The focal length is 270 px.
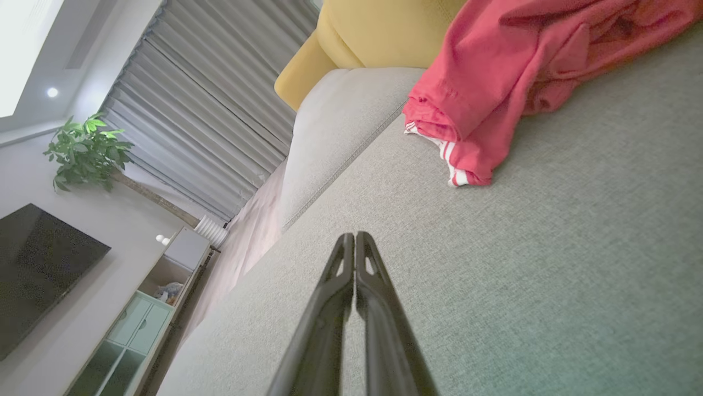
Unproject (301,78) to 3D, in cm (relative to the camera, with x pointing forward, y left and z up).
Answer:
(254.8, 47.6, 133.4)

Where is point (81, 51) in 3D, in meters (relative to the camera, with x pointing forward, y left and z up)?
(2.660, 2.830, 1.765)

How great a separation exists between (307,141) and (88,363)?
214.7 centimetres

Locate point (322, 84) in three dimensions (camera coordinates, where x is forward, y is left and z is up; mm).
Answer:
(2146, 239, 1078)

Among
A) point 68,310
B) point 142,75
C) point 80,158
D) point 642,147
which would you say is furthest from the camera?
point 142,75

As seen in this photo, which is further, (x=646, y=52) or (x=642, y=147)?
(x=646, y=52)

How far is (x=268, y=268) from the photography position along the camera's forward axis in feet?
1.370

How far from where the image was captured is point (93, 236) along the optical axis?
95.63 inches

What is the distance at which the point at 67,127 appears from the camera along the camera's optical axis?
102.47 inches

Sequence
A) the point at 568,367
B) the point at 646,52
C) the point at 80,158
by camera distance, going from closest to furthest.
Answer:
the point at 568,367 < the point at 646,52 < the point at 80,158

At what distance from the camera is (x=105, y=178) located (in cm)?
280.4

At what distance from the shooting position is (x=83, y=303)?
2.004 metres

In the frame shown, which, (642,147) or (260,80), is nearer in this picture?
(642,147)

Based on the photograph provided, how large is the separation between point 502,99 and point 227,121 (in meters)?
3.839

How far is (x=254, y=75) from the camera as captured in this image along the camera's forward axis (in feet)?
10.582

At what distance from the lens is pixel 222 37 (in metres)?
2.998

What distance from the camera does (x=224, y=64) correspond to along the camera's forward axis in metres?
3.122

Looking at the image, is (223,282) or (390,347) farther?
(223,282)

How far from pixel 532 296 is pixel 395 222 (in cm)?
12.4

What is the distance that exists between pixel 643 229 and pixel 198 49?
3.962 meters

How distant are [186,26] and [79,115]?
1675 millimetres

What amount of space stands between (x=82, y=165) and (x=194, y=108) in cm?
132.0

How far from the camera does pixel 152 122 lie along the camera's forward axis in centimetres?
329.1
